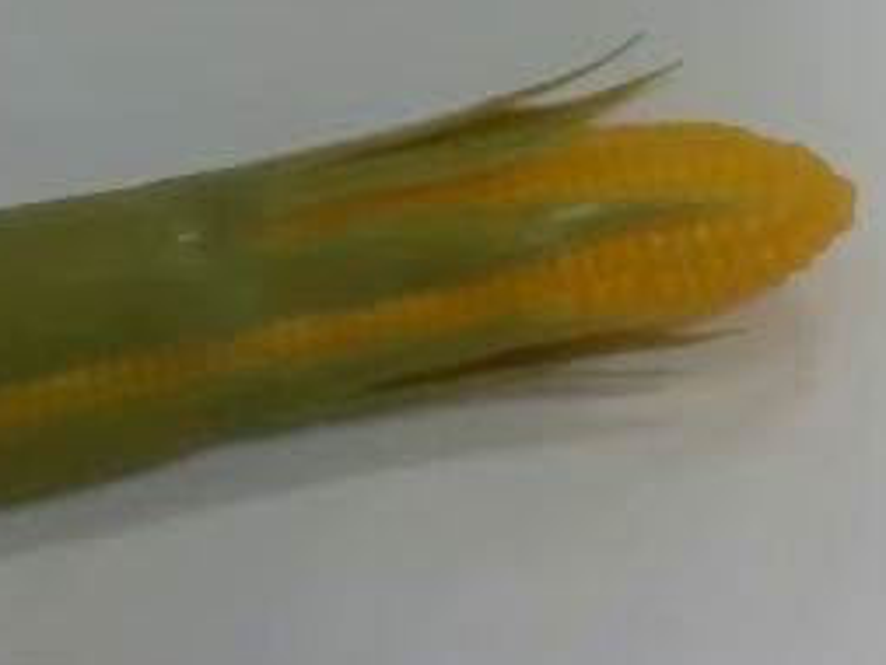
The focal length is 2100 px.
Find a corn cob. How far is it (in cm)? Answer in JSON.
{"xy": [26, 351], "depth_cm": 36.0}
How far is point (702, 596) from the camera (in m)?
0.367
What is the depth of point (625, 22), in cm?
43.8
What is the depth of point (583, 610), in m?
0.367
